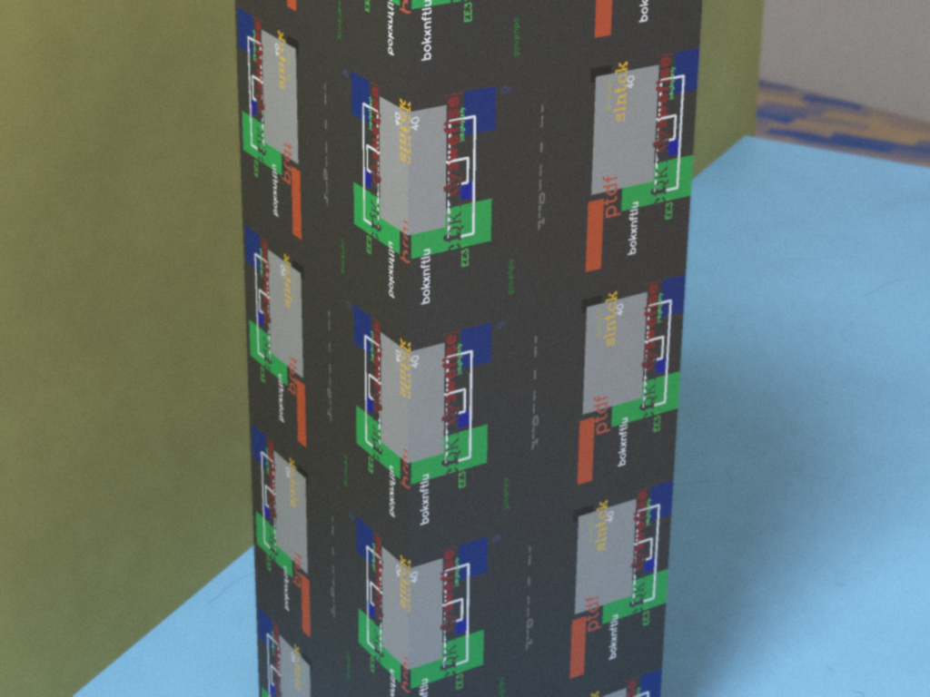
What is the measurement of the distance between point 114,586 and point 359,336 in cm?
14.3

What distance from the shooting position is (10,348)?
19.44 inches

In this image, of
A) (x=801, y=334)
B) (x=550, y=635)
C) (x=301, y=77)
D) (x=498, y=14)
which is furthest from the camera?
(x=801, y=334)

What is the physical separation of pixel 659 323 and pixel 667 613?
146mm

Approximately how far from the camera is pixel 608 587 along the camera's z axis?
0.485 metres

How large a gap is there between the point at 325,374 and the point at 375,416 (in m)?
0.022

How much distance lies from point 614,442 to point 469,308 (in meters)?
0.055

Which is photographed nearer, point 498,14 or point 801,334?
point 498,14

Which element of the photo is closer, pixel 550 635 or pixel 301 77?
pixel 301 77

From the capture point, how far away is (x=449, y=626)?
1.521 feet

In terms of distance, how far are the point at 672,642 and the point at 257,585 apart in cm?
11.8

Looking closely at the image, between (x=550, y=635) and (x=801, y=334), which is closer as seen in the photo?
(x=550, y=635)

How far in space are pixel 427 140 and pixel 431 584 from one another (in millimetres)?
100

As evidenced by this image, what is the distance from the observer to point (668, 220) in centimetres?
45.3

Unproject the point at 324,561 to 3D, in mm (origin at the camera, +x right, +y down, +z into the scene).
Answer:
(-32, 48, 487)

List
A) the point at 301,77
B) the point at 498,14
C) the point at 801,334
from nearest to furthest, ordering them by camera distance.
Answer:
1. the point at 498,14
2. the point at 301,77
3. the point at 801,334

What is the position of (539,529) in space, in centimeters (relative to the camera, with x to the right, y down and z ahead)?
(1.6, 3.9, 46.7)

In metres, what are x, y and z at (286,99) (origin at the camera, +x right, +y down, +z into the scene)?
(-0.037, -0.052, 0.452)

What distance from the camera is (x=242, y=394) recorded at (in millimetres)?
593

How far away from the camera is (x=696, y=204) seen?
86.1 centimetres

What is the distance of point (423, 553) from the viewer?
452mm

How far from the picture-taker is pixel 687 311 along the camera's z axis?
76.7 cm

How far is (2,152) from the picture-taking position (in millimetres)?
476
